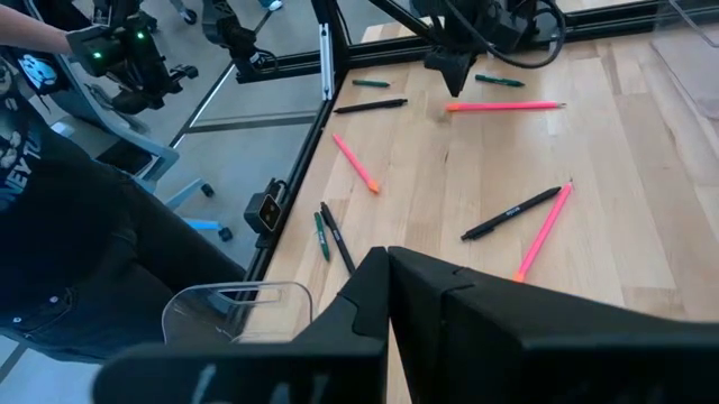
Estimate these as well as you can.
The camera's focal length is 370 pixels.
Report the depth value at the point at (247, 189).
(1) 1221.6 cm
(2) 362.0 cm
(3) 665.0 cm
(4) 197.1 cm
(4) 197.1 cm

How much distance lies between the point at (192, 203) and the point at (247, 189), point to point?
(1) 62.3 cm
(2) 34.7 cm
(2) 34.7 cm

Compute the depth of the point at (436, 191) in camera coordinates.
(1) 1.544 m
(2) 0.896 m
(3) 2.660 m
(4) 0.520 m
(4) 0.520 m

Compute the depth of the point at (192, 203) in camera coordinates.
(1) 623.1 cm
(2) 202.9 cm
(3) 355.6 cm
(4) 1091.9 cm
(2) 202.9 cm

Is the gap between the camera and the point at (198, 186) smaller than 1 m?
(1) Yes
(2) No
(2) No

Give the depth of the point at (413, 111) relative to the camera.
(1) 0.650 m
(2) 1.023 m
(1) 0.650 m

